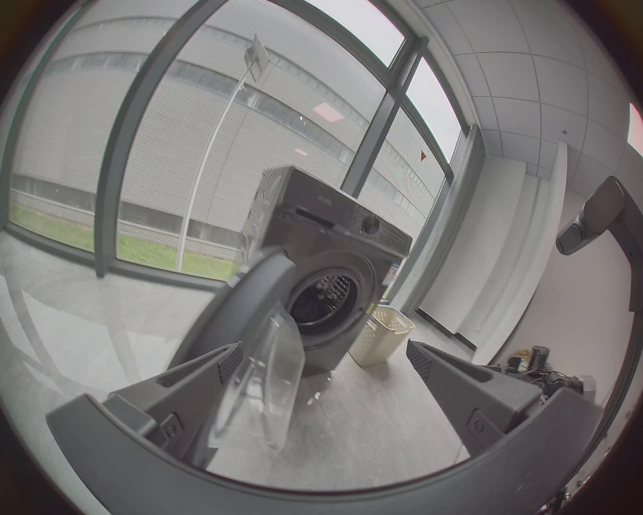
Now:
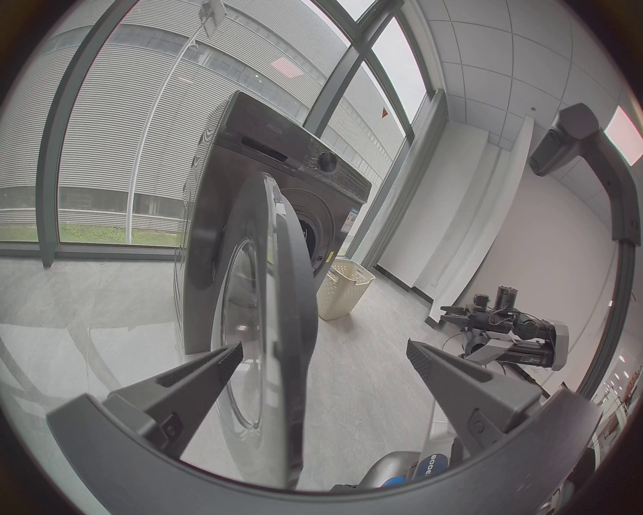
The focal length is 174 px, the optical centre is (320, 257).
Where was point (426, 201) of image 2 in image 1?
[469, 240]
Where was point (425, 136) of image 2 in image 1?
[464, 175]
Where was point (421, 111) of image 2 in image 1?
[458, 149]
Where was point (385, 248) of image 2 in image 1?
[427, 292]
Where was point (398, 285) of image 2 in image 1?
[440, 331]
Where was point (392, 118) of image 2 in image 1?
[431, 160]
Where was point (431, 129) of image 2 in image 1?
[470, 167]
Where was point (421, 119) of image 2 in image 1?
[459, 157]
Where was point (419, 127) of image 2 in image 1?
[457, 166]
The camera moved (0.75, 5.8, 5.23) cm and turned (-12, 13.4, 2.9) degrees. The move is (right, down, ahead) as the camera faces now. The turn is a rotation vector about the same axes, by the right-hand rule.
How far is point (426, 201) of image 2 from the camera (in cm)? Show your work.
In image 1: (469, 240)
Lens distortion: too large to triangulate
Estimated depth ≈ 243.8 cm
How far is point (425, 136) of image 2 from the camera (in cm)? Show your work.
In image 1: (464, 175)
Lens distortion: too large to triangulate
Estimated depth ≈ 177.9 cm
